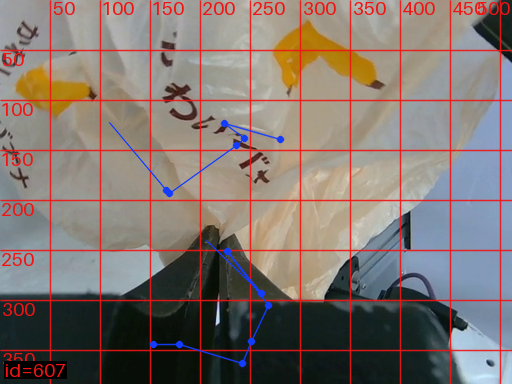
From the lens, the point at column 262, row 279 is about 8.9 centimeters away.
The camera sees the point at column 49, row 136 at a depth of 15.2 centimeters.
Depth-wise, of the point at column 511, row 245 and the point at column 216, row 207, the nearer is the point at column 216, row 207.
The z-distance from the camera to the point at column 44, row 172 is 15.6 centimeters.
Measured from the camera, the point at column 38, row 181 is 15.8 centimeters away.
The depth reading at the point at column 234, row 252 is 11.0 centimeters.
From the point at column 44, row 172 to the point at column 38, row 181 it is 0.6 centimeters.
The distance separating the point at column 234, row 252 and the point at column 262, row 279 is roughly 2.2 centimeters.
